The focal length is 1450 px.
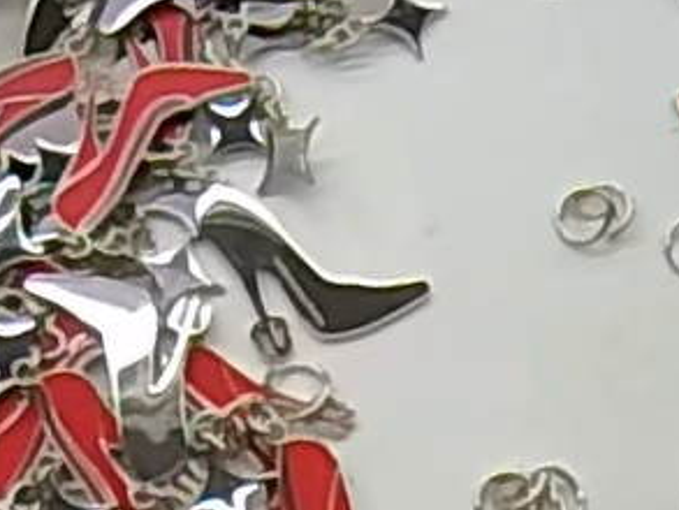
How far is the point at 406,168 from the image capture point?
0.30 meters

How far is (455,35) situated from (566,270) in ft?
0.19

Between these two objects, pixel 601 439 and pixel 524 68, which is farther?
pixel 524 68

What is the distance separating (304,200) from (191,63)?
0.123 ft

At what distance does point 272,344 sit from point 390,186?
42 mm

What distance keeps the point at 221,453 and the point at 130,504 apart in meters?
0.02

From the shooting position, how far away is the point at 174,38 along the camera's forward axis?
0.996 ft

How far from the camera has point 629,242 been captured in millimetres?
286

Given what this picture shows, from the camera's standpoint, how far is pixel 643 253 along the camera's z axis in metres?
0.28

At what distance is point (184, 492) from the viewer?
0.27m

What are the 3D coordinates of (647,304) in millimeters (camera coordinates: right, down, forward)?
(61, 10, 281)

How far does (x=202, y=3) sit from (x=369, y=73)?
0.124 feet

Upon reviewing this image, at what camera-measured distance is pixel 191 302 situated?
0.28m

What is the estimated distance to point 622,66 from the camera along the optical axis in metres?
0.30

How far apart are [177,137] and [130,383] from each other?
0.05 meters

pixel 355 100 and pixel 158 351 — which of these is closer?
pixel 158 351

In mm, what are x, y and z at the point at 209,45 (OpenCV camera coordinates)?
(-27, -44, 304)

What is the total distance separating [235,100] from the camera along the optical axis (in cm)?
29.7

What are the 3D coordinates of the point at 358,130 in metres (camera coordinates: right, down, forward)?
(0.004, -0.026, 0.301)

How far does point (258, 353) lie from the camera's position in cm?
27.8
